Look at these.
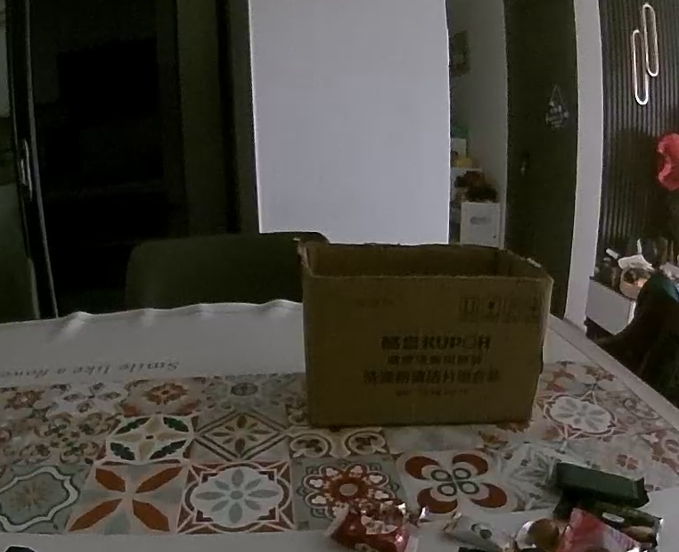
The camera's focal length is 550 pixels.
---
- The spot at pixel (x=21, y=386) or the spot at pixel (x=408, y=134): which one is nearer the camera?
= spot at pixel (x=21, y=386)
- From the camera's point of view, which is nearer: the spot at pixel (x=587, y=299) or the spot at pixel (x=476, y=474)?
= spot at pixel (x=476, y=474)
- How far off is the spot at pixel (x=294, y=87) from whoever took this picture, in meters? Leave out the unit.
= 1.55
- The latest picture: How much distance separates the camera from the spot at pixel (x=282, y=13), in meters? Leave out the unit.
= 1.49
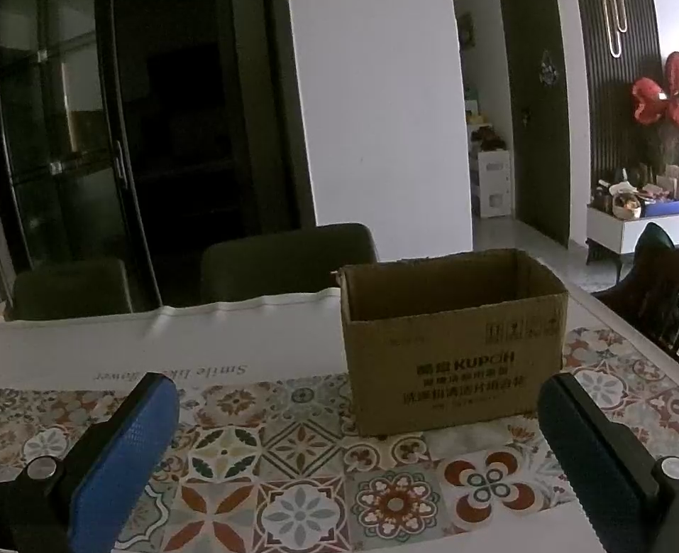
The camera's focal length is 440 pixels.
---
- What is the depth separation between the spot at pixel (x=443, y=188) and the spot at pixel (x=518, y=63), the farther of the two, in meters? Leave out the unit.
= 1.43
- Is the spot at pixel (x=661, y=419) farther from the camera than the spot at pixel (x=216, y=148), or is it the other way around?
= spot at pixel (x=216, y=148)
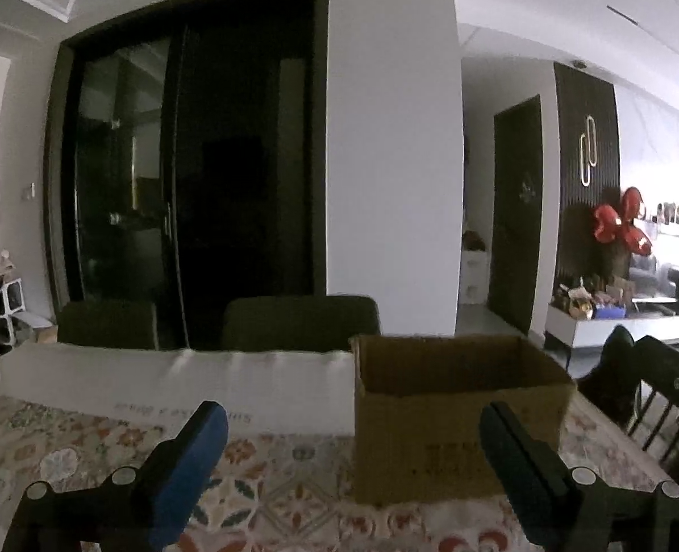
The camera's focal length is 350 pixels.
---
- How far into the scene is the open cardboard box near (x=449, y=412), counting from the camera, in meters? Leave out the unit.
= 0.29
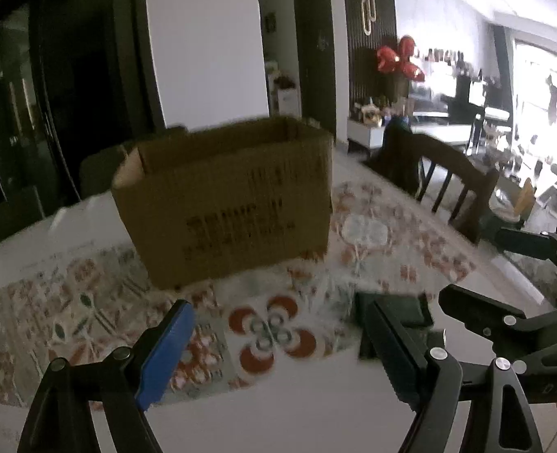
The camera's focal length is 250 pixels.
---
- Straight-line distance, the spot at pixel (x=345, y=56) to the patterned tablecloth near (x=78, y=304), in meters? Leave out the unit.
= 2.69
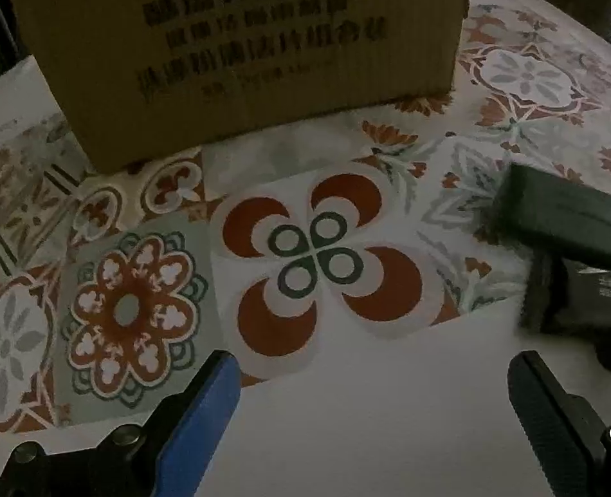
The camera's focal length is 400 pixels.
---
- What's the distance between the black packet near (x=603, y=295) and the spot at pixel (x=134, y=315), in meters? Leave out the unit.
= 0.20
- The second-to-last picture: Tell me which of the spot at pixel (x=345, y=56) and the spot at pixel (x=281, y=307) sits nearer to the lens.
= spot at pixel (x=281, y=307)
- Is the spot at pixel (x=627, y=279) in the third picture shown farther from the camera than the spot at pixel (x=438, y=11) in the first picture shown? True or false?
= true
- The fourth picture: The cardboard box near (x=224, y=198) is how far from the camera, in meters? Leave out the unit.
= 0.24
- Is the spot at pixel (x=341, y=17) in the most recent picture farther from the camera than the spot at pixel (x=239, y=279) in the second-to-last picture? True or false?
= false
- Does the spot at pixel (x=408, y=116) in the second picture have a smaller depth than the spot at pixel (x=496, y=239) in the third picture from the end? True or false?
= true
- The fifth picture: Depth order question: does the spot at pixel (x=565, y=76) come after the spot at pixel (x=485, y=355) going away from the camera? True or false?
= true
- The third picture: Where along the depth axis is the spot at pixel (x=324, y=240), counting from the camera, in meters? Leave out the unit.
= 1.45
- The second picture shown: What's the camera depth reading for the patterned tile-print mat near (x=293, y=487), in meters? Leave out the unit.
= 0.40
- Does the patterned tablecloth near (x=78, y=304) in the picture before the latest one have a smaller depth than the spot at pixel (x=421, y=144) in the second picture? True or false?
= true
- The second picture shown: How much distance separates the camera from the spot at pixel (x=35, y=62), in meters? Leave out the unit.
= 1.37
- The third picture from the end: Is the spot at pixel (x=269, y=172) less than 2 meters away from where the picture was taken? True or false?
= true
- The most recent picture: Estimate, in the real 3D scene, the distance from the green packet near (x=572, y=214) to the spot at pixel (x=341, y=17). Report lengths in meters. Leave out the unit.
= 0.14
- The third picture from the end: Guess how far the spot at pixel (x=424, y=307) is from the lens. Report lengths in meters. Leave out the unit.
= 1.53
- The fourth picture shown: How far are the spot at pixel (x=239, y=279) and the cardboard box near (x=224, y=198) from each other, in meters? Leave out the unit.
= 0.11
